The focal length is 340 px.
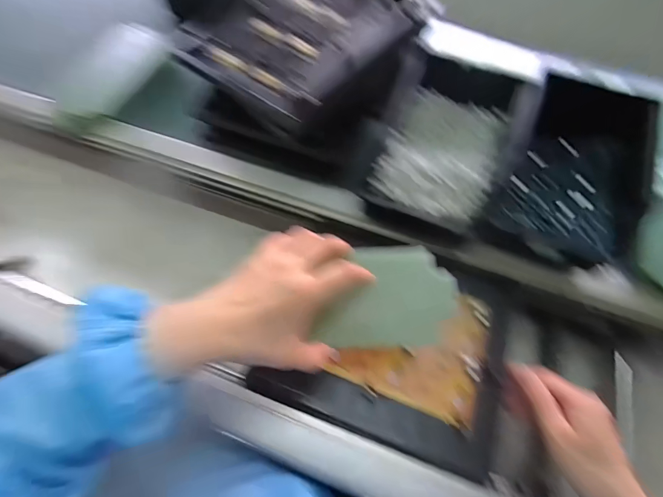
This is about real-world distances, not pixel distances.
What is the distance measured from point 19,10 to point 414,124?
3.169 ft

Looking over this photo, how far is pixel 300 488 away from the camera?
0.291 m

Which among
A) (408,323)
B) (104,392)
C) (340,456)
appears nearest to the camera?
(104,392)

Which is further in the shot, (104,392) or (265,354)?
(265,354)

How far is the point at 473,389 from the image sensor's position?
372 mm

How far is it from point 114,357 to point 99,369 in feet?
0.033

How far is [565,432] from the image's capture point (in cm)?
29.5

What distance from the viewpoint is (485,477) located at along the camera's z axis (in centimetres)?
33.4

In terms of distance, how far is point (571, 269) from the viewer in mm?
423

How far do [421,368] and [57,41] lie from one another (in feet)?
3.544

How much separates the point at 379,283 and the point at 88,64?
0.929 metres

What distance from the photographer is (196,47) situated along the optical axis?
0.458 m

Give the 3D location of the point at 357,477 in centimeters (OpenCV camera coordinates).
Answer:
(2.5, 21.6, 32.3)

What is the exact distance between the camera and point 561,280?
1.415 ft

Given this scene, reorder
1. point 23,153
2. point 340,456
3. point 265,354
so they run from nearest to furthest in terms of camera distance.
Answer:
point 265,354
point 340,456
point 23,153

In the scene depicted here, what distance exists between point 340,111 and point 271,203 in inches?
6.84

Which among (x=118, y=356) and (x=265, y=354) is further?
(x=265, y=354)

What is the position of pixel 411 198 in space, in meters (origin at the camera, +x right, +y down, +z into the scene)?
(0.103, -0.065, 0.441)

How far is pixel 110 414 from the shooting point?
0.699 ft

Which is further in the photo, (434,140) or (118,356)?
(434,140)

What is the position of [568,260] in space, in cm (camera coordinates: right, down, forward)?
(29.0, 1.5, 41.8)

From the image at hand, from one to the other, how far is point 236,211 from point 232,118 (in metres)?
0.191

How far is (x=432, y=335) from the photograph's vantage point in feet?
1.241
